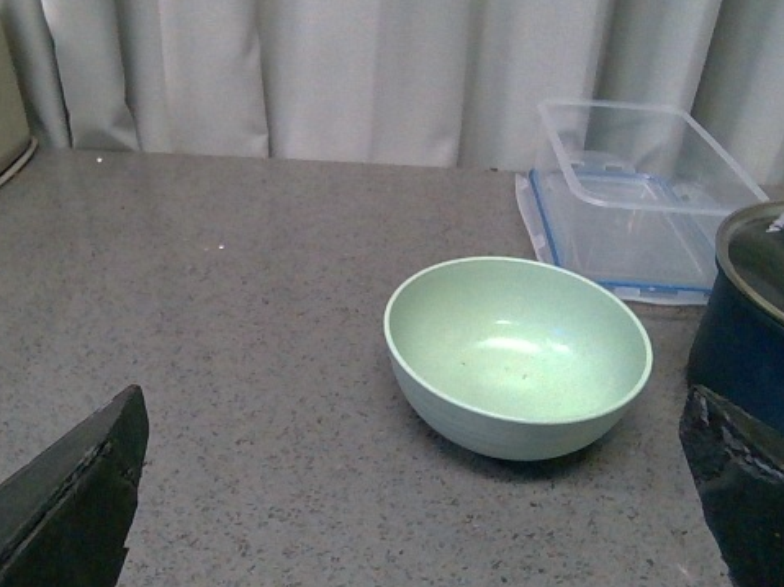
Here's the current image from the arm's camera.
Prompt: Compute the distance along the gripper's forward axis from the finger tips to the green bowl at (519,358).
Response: Approximately 0.232 m.

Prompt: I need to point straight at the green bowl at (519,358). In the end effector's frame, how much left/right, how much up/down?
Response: You'd move 0.094 m right and 0.179 m down.

